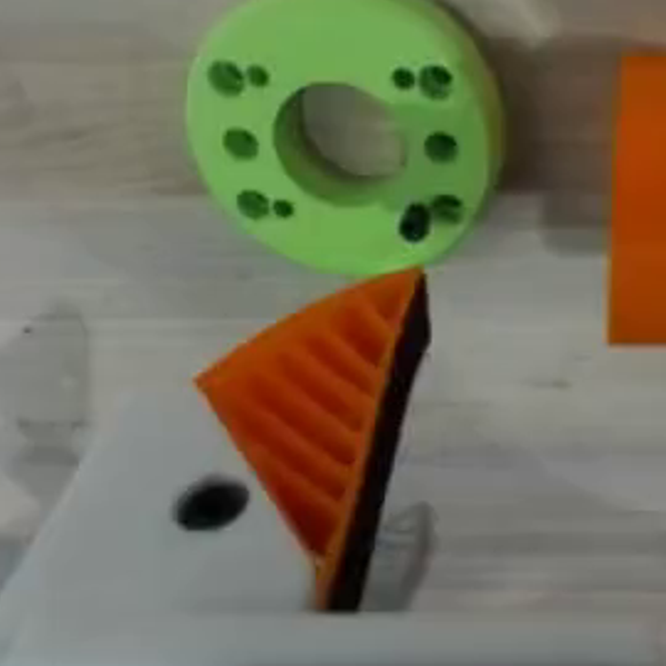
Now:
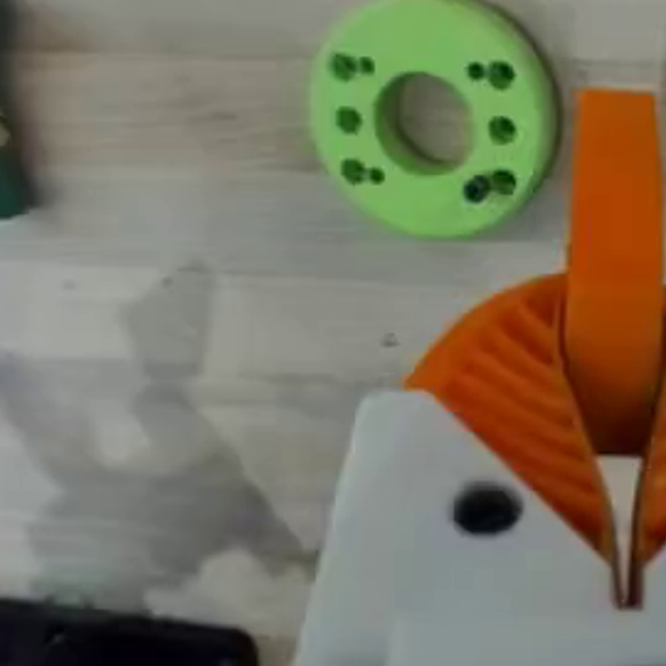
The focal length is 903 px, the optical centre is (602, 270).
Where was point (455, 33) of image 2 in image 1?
[371, 31]
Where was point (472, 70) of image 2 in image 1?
[398, 77]
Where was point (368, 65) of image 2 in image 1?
[261, 75]
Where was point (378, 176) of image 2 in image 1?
[286, 209]
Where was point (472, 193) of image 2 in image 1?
[408, 229]
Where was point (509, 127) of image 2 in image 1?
[449, 143]
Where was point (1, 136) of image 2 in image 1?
out of view
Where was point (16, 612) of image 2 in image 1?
out of view
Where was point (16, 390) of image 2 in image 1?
out of view
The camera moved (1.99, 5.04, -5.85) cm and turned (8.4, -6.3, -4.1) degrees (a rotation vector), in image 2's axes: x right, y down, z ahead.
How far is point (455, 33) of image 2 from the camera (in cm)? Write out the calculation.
In image 1: (371, 31)
Lens distortion: small
Corrected for the turn = (371, 31) rotated by (-8.4, 6.3, 4.1) degrees = (491, 160)
Shift in y = 160 − 33 = 127 px
Pixels from centre = 160 − 270 = -110 px
Depth = (focal length × move down − pixels from centre × move ahead) ÷ shift = (903 × 5.04 − (-110) × (-5.85)) ÷ 127 = (4551.12 − 643.5) ÷ 127 = 3907.62 ÷ 127 = 30.8 cm
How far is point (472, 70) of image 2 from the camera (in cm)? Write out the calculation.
In image 1: (398, 77)
Lens distortion: small
Corrected for the turn = (398, 77) rotated by (-8.4, 6.3, 4.1) degrees = (512, 204)
Shift in y = 204 − 70 = 134 px
Pixels from centre = 204 − 270 = -66 px
Depth = (focal length × move down − pixels from centre × move ahead) ÷ shift = (903 × 5.04 − (-66) × (-5.85)) ÷ 134 = (4551.12 − 386.1) ÷ 134 = 4165.02 ÷ 134 = 31.1 cm
